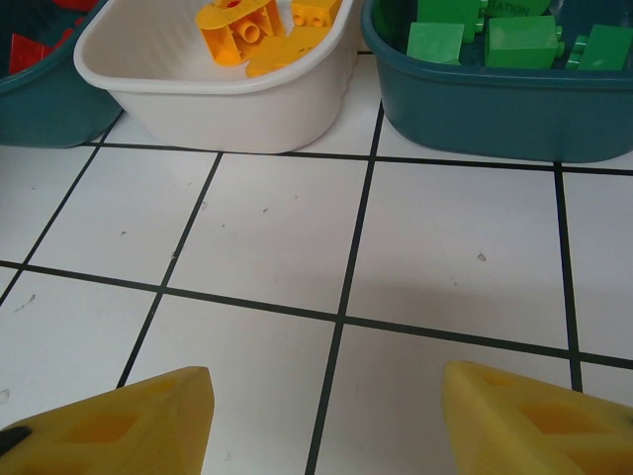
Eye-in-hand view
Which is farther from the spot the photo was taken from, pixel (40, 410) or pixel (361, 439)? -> Pixel (40, 410).
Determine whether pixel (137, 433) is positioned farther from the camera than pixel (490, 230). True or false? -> False.
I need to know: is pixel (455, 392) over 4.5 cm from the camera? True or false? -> True.
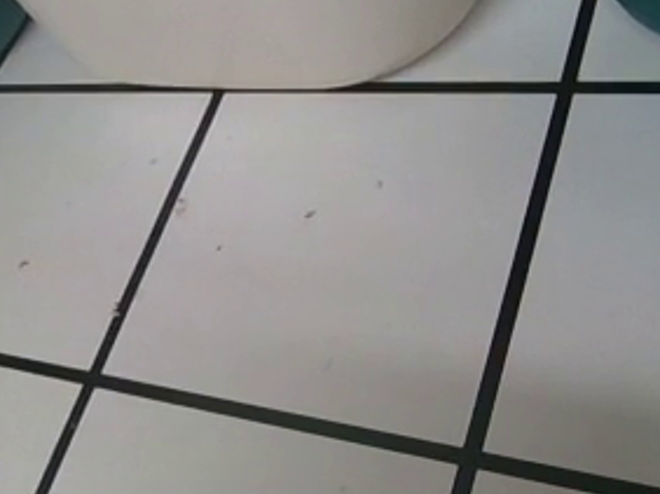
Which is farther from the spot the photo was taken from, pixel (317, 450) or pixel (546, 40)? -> Pixel (546, 40).
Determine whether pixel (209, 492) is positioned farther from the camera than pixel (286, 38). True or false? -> False.
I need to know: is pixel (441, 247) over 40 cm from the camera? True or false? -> False.
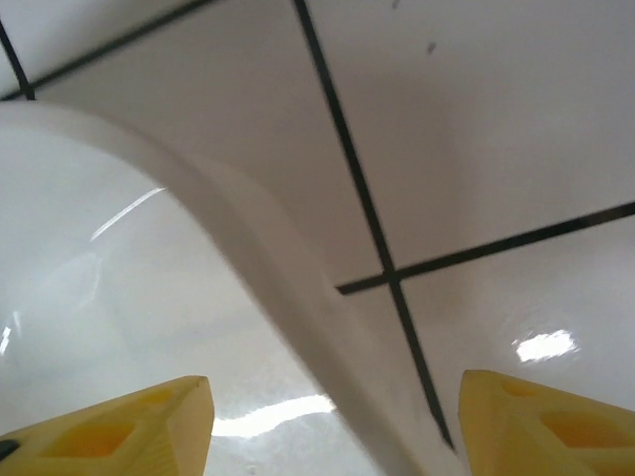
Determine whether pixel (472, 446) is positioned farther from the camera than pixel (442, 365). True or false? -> False.
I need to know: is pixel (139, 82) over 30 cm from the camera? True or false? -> False.
